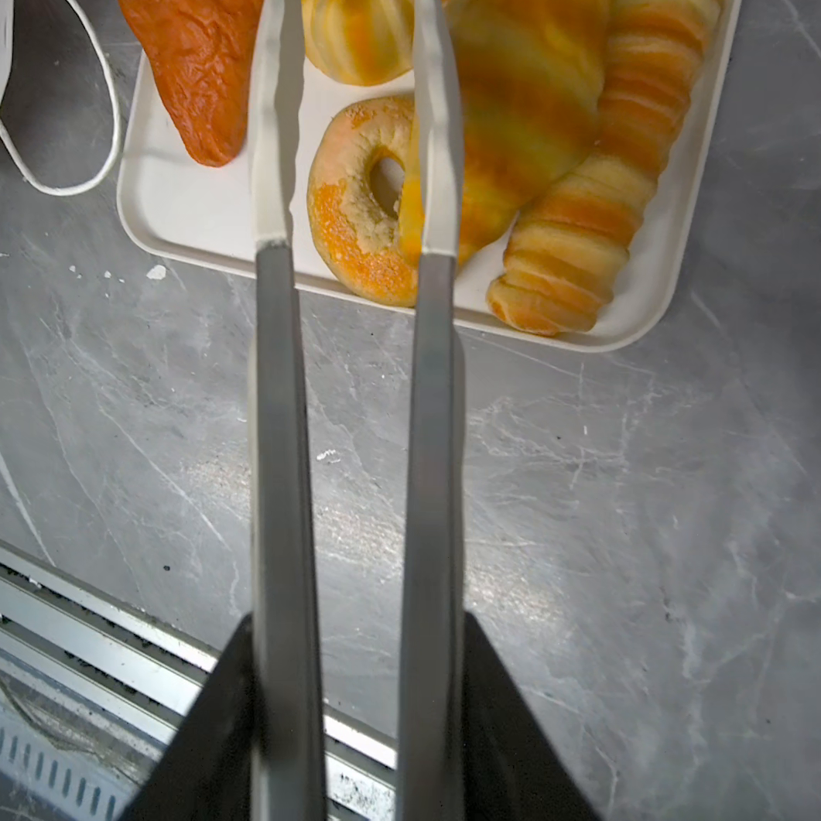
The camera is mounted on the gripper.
[request] For the twisted roll and the tray near <190, 220>, which is farther from the gripper's fingertips?
[reply] The tray.
[request] The wrinkled dark-orange wedge and the bagel: which one is farther from the gripper's fingertips?
[reply] The wrinkled dark-orange wedge.
[request] Which side of the ribbed loaf are the gripper jaws on in the image, right or left?
[reply] Left.
[request] Which vertical image direction should the gripper follow to line up with the ribbed loaf?
[reply] Up.
[request] Say the robot moves its gripper 9 centimeters forward in the direction it's pointing. Would the fingertips end up past where they'd be level with the ribbed loaf? True or false?
[reply] False.
